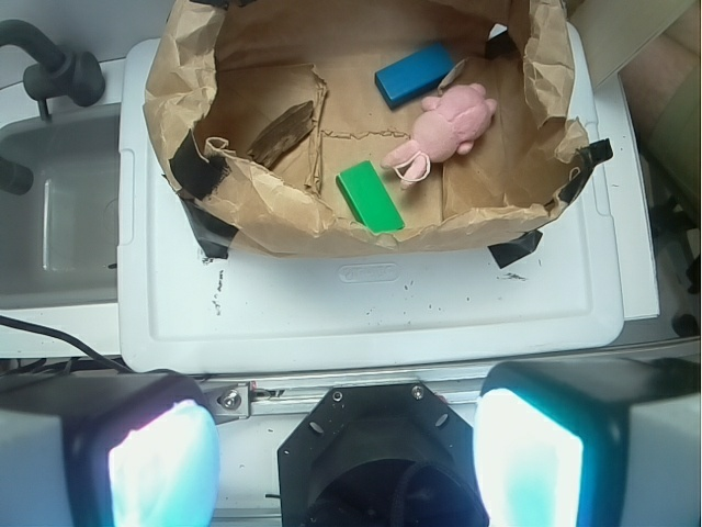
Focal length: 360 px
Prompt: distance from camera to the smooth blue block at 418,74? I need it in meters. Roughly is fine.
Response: 0.29 m.

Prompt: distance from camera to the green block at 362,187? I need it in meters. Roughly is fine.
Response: 0.28 m.

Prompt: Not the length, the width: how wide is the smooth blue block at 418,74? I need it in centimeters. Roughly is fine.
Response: 3 cm.

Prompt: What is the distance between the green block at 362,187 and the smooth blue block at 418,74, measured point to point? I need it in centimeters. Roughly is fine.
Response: 11 cm.

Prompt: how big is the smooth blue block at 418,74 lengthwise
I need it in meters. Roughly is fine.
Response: 0.06 m.

